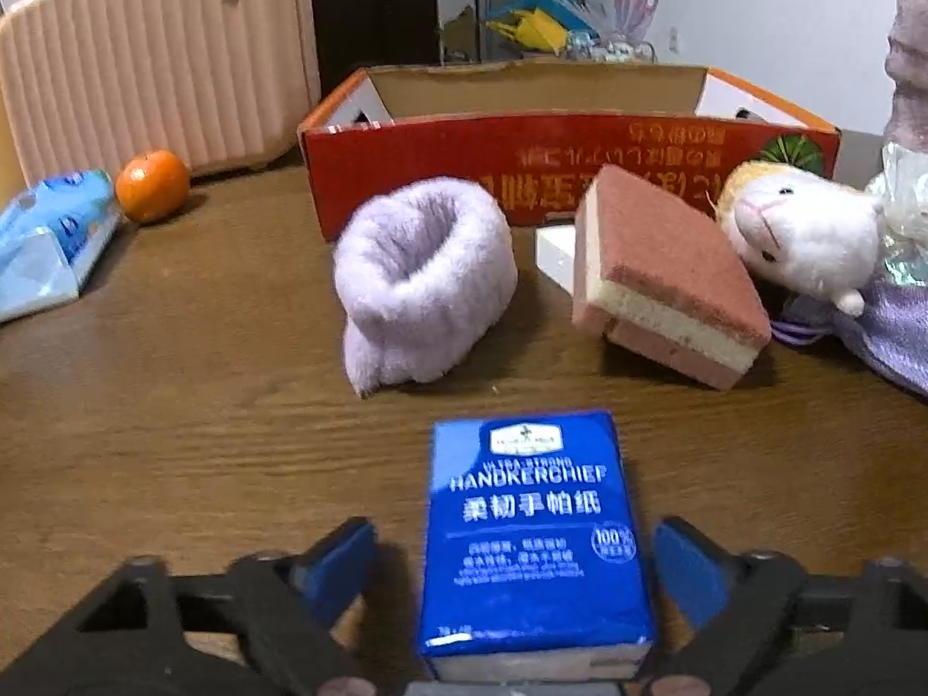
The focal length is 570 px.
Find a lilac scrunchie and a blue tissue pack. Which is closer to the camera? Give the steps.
Lilac scrunchie: pixel (427, 274), depth ≈ 19.2 cm
Blue tissue pack: pixel (533, 561), depth ≈ 13.1 cm
Comparison: 13.1 < 19.2
Answer: blue tissue pack
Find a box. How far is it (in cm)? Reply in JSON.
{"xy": [529, 132], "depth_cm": 28.7}
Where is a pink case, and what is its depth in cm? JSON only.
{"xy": [180, 42], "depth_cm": 34.5}
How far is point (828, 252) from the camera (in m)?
0.187
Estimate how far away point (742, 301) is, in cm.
20.3
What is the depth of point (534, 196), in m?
0.314
